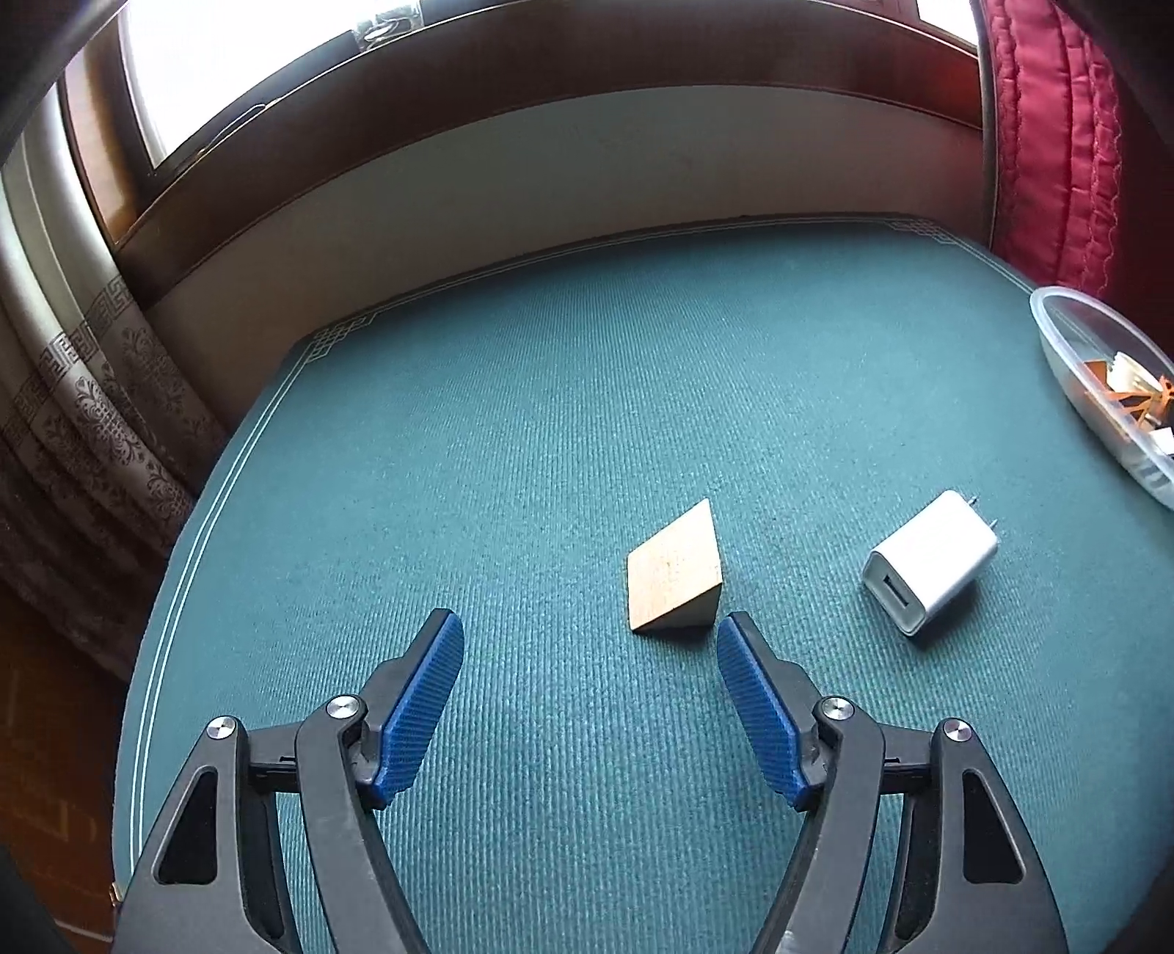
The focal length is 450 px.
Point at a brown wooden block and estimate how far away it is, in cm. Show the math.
Location: (674, 571)
Endpoints: (668, 524), (678, 627)
Apparent span = √((678 − 668)² + (627 − 524)²) = 103 px
True span ≈ 3.3 cm
Depth = focal length × true span / apparent span = 450 × 3.3 / 103 = 14.4 cm
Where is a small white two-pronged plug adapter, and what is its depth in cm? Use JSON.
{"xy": [915, 571], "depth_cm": 10.6}
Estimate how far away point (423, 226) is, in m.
0.366
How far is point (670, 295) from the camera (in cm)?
28.5
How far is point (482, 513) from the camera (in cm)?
18.7
